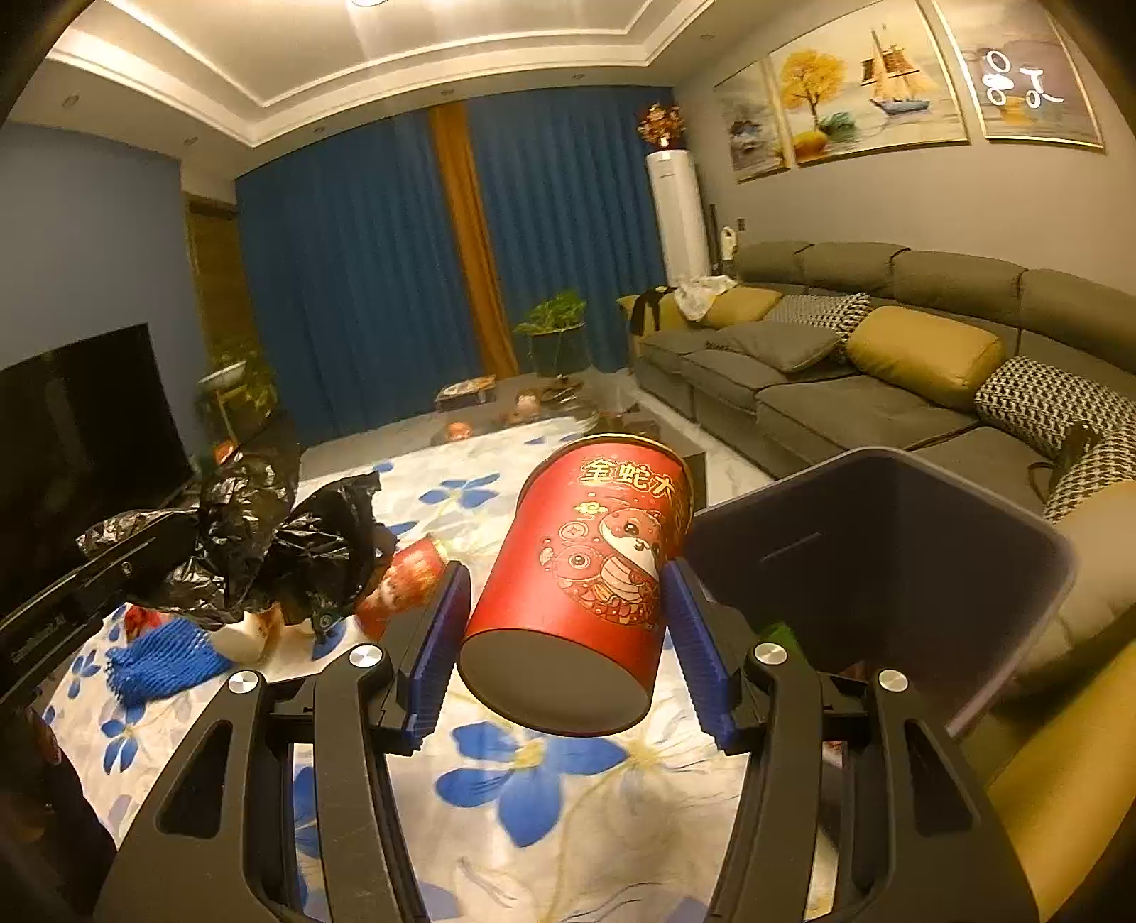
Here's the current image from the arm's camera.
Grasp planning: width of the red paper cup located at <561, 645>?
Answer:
~44mm
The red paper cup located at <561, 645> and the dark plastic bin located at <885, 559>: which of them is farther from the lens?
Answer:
the dark plastic bin
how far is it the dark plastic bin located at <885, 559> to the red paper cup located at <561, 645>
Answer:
~369mm
